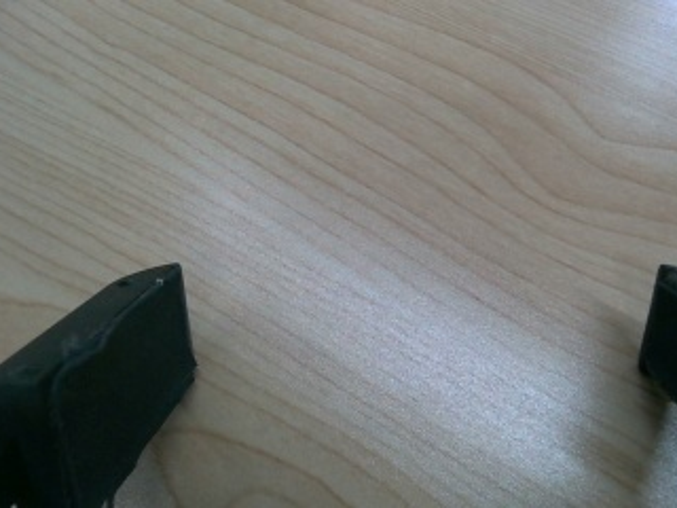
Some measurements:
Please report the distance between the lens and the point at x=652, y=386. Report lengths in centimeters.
About 9.0 centimeters.
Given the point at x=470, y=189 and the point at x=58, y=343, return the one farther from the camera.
The point at x=470, y=189.
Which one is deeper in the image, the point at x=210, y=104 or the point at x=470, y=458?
The point at x=210, y=104.
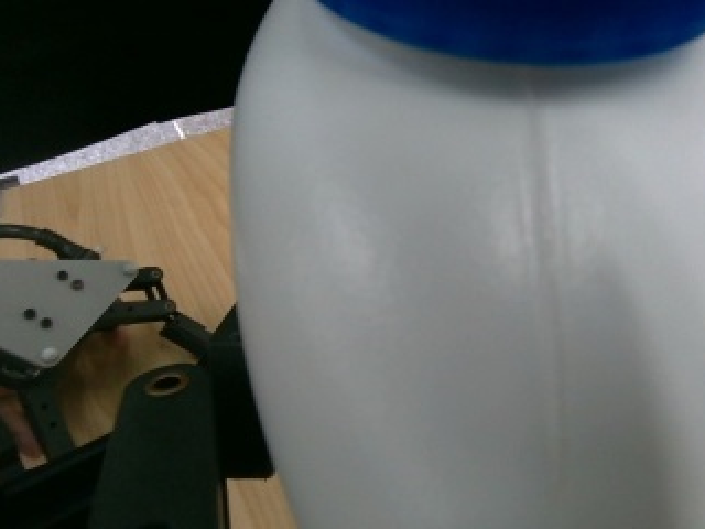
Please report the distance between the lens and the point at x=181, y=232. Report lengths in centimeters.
About 41.5 centimeters.
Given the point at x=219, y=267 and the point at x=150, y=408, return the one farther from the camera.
The point at x=219, y=267.
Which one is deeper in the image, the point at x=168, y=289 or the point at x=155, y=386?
The point at x=168, y=289.
